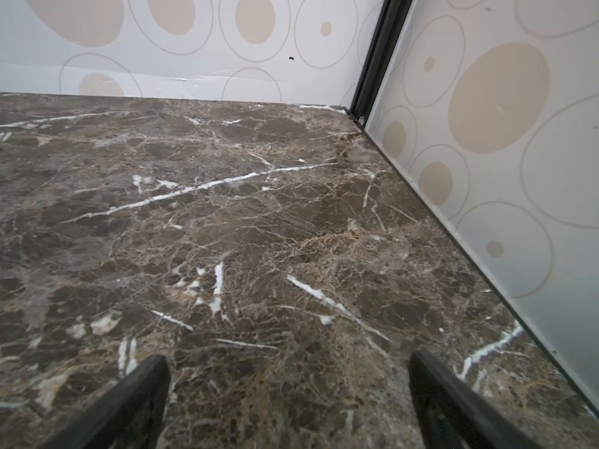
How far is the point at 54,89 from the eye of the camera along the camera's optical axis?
0.337 metres

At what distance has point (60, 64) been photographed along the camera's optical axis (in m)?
0.326

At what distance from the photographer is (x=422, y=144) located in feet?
1.256

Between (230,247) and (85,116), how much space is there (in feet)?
0.846

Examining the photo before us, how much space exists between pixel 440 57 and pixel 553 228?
237mm

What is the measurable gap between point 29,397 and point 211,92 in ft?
1.316

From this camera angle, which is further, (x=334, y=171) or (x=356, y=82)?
(x=356, y=82)

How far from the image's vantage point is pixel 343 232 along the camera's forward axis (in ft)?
0.799

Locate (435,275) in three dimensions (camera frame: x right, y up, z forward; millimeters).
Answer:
(120, -42, 230)

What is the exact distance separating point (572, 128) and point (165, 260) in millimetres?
362

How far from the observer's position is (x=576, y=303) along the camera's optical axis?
0.790ft

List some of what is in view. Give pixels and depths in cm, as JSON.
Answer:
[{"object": "black frame post", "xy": [376, 58], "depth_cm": 42.2}]

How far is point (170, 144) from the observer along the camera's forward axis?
0.933 feet

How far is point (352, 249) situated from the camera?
23.2 centimetres

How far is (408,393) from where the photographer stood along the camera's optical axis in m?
0.163

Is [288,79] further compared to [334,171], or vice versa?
[288,79]

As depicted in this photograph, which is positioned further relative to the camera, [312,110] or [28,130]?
[312,110]

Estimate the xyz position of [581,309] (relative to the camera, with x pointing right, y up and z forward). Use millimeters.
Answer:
(252, -71, 238)
